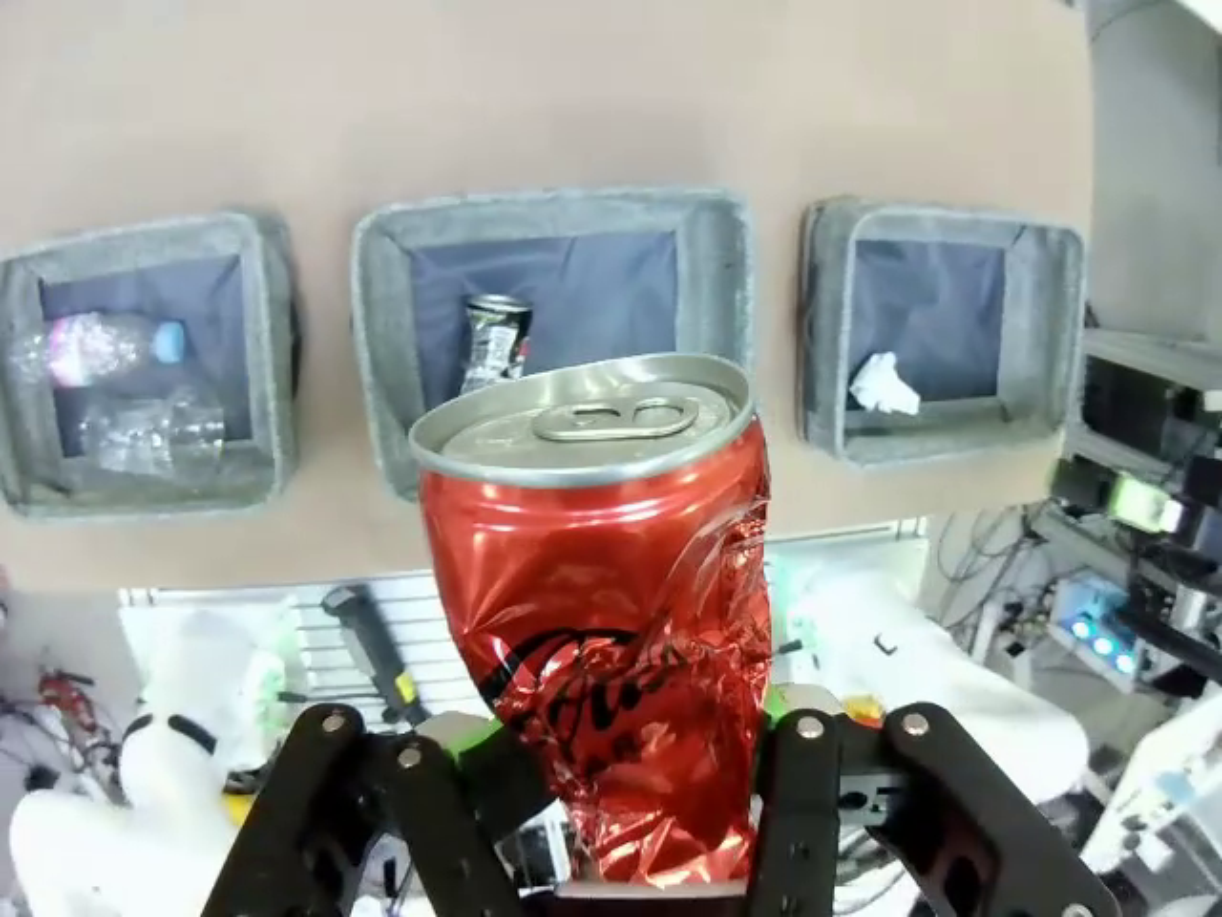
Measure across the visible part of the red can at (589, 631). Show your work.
Physical size ~ 4.9 cm
Opposite edges: (460, 651), (766, 605)
Size in the image = sqrt((766 - 460)**2 + (651 - 605)**2) = 309 px
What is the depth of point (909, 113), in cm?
54.9
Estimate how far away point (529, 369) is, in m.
0.56
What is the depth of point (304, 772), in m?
0.10
